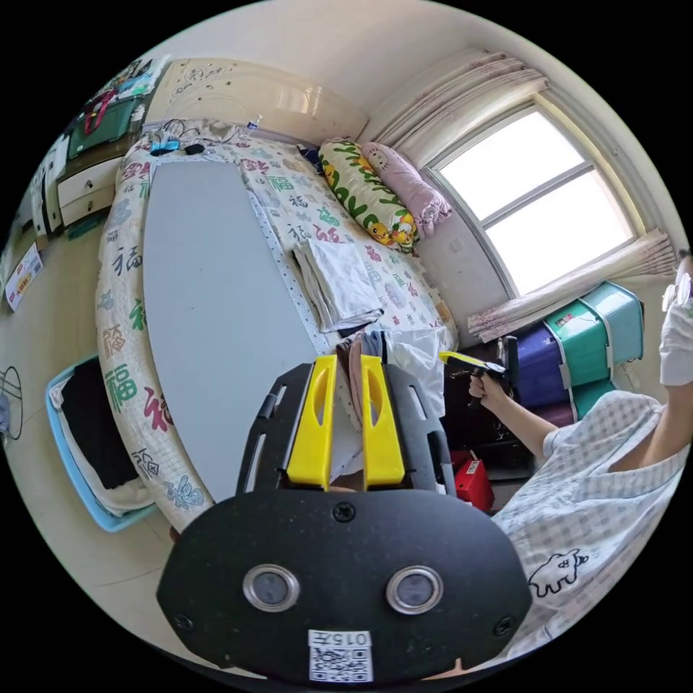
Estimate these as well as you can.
> Is the surface at x=381, y=438 in front of the surface at x=502, y=487, as seen from the camera?
A. No B. Yes
B
> Ranking the surface at x=485, y=343 and the surface at x=432, y=245 by distance from the camera, which comes out farther?
A. the surface at x=485, y=343 B. the surface at x=432, y=245
B
> Find how much deeper the surface at x=448, y=286 is than the surface at x=301, y=284 in this image.
A. 3638 millimeters B. 775 millimeters C. 1297 millimeters D. 2172 millimeters
B
> What's the distance between the surface at x=301, y=284 and the surface at x=485, y=343?
A. 1852 millimeters B. 1233 millimeters C. 2780 millimeters D. 821 millimeters
B
